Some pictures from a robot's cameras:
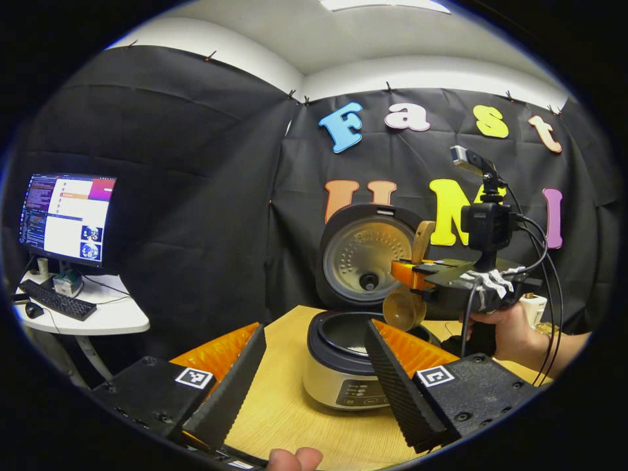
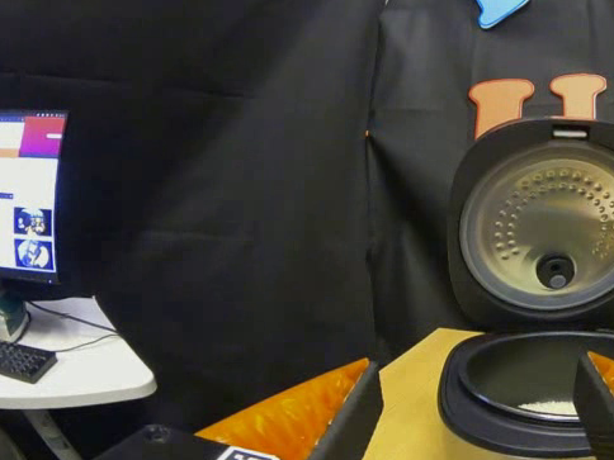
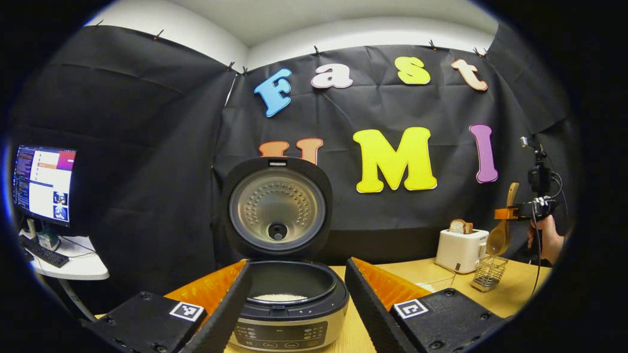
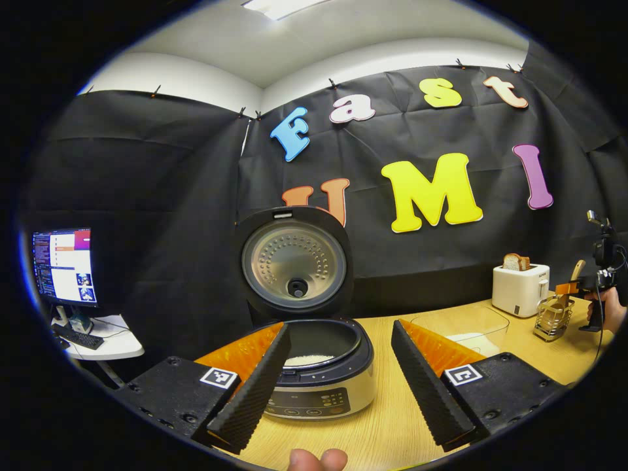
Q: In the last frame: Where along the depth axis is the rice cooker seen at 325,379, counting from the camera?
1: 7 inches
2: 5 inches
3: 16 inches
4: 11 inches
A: 1: 7 inches
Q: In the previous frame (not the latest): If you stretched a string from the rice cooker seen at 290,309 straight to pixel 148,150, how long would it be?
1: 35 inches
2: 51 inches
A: 1: 35 inches
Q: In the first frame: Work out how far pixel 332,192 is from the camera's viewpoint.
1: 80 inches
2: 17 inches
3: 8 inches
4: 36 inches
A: 4: 36 inches
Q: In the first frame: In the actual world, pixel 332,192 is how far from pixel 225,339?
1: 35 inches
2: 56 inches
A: 1: 35 inches
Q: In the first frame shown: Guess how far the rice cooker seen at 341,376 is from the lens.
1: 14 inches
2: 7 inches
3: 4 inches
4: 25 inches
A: 2: 7 inches
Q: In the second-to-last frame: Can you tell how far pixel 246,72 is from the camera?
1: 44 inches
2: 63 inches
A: 1: 44 inches
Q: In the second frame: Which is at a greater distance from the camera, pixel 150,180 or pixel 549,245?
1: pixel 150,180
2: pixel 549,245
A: 1: pixel 150,180
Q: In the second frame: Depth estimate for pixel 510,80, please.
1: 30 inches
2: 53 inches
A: 1: 30 inches
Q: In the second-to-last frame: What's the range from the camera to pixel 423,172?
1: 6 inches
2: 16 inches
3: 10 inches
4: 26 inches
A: 4: 26 inches
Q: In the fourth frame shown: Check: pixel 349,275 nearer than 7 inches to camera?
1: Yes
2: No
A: 2: No
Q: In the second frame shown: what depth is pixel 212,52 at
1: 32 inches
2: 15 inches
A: 1: 32 inches
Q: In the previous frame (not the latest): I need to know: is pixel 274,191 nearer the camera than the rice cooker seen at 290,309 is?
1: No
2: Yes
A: 1: No
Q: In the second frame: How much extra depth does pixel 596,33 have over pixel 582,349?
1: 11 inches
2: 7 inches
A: 1: 11 inches
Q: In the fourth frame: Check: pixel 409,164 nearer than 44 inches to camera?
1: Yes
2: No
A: 1: Yes
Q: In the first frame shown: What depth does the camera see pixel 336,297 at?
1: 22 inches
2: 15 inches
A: 2: 15 inches
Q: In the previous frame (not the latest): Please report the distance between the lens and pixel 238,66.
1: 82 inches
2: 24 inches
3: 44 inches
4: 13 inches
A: 3: 44 inches
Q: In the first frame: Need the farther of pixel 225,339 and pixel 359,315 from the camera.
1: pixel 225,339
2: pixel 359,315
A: 2: pixel 359,315
